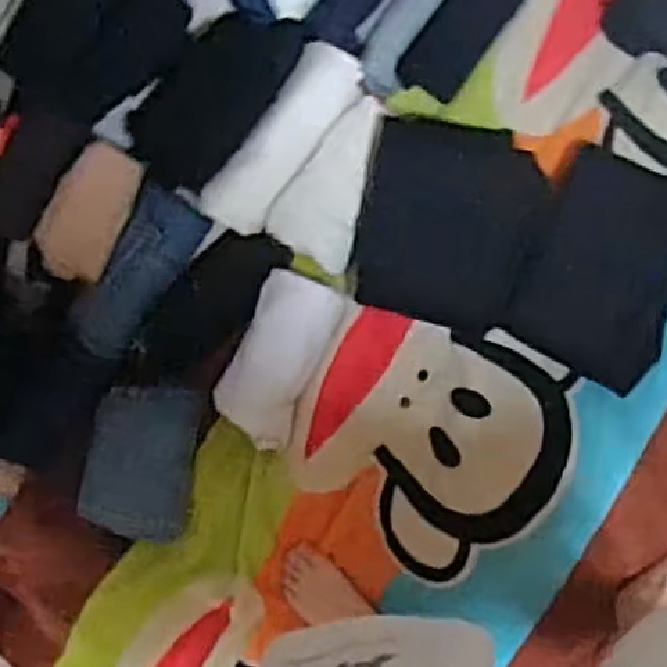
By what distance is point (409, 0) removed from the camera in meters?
1.265

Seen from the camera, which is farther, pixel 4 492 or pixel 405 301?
pixel 4 492

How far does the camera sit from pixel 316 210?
1.279 meters

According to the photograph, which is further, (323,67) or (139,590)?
(139,590)

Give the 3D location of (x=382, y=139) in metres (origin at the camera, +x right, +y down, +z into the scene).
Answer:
(0.064, -0.253, 1.239)

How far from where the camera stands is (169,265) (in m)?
1.304

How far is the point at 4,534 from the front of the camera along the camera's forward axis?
56.86 inches

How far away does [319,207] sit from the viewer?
1.278m

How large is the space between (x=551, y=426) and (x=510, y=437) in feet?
0.184

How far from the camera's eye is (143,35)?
1300 millimetres

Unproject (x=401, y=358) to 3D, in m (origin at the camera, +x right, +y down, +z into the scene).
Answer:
(0.093, 0.034, 1.295)

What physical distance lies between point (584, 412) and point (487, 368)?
0.142 meters

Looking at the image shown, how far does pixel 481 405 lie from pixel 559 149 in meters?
0.355

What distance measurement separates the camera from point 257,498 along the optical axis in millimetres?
1339

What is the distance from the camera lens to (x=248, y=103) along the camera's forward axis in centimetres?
127.4

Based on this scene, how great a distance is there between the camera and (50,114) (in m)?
1.317

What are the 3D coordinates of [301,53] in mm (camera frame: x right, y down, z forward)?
(-40, -362, 1242)

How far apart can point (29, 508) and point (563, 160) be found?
2.951 feet

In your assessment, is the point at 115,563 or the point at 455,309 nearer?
the point at 455,309

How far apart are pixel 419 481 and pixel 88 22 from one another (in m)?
0.756

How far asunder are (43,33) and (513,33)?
62.3 cm
